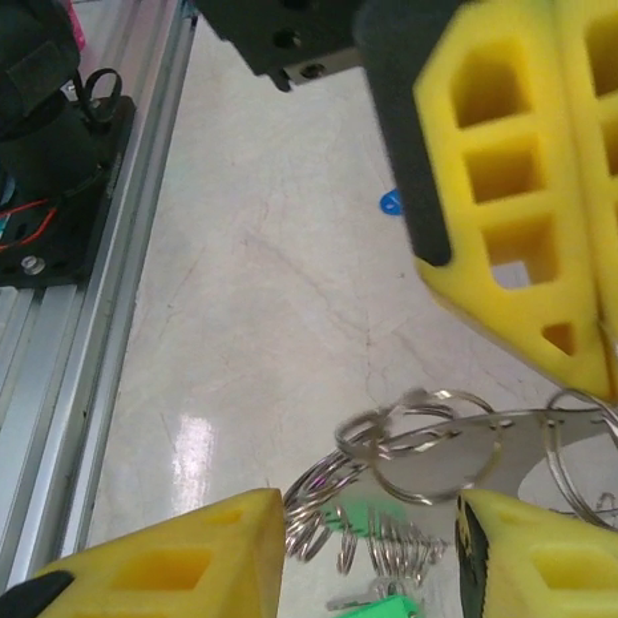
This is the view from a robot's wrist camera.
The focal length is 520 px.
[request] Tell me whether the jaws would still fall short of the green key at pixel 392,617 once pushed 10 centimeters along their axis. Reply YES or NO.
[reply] NO.
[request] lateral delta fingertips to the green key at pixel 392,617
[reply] 1.2 centimeters to the right.
